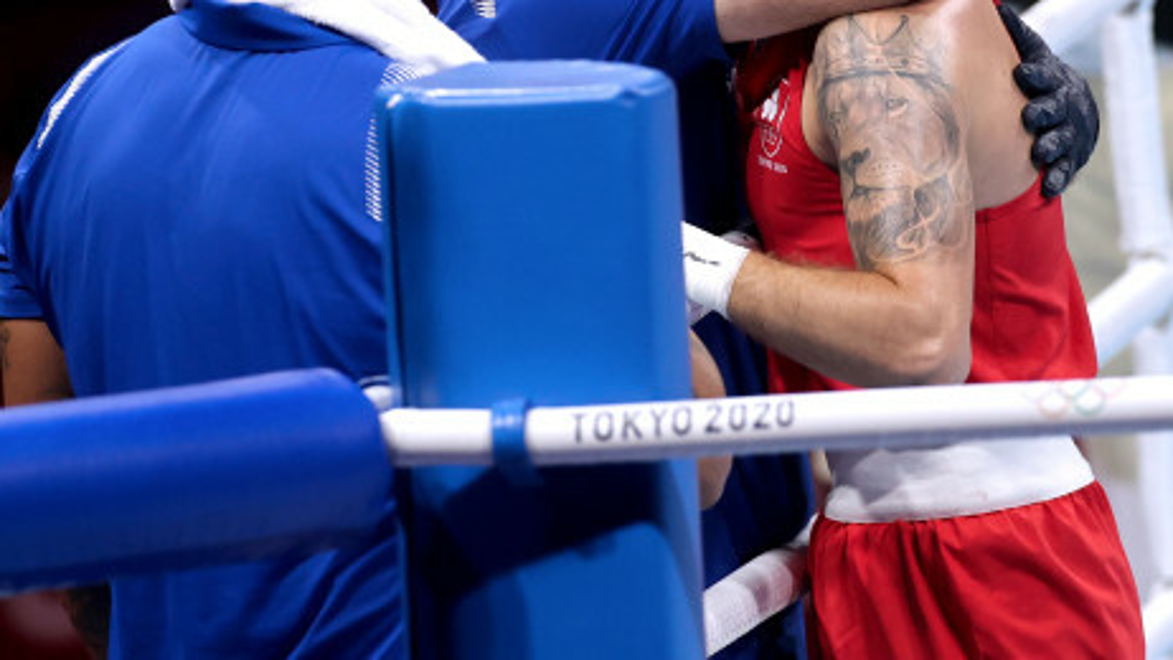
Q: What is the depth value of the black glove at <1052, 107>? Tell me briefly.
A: About 8.3 feet.
